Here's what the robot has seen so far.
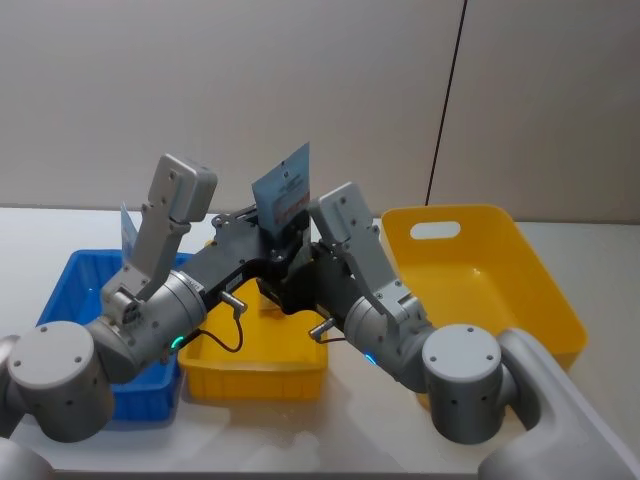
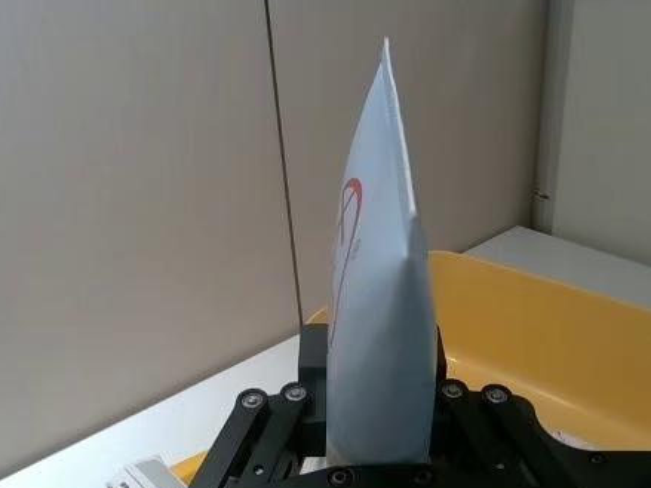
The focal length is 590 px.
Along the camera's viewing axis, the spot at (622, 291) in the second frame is 77 cm out.
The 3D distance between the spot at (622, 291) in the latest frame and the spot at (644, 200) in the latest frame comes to 14 cm.
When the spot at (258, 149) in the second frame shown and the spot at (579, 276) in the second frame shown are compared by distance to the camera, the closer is the spot at (258, 149) in the second frame shown.
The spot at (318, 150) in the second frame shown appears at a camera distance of 66 cm.
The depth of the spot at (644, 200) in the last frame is 80 cm.
